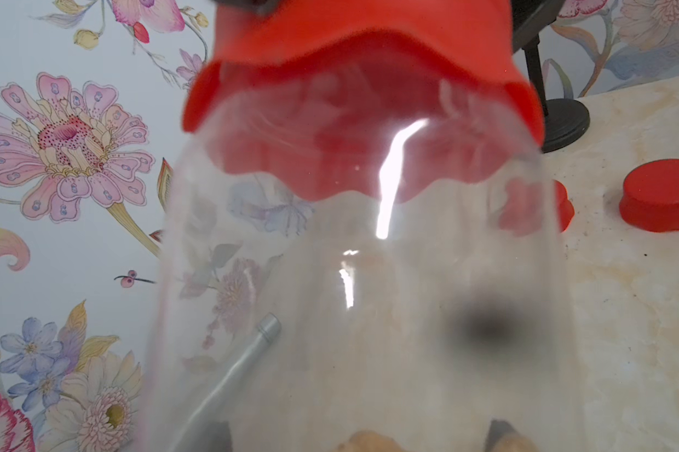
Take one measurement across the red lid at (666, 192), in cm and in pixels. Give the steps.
Real size ≈ 6.9 cm
Edge pixels: (663, 160), (670, 230)
Apparent size = √((670 - 663)² + (230 - 160)²) = 70 px
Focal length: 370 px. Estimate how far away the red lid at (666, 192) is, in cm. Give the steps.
Depth = focal length × real size / apparent size = 370 × 6.9 / 70 = 36.5 cm
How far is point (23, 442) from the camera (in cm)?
34.1
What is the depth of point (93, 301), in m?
0.391
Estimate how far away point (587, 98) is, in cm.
54.8
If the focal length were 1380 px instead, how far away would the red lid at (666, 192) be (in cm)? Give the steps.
Depth = focal length × real size / apparent size = 1380 × 6.9 / 70 = 136.0 cm
